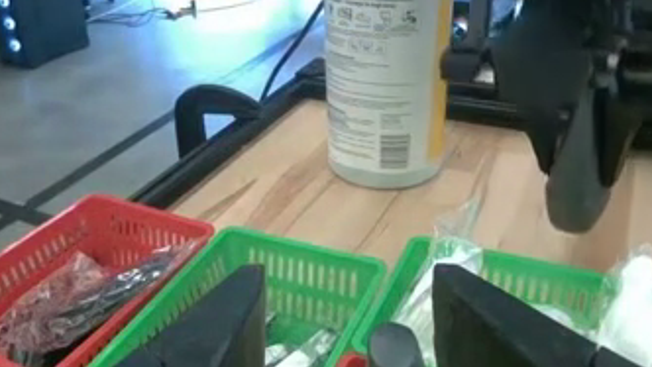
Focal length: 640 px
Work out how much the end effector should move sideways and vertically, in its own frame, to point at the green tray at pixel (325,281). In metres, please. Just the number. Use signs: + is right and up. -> 0.004, -0.142
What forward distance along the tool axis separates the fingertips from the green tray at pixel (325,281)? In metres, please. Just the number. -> 0.256
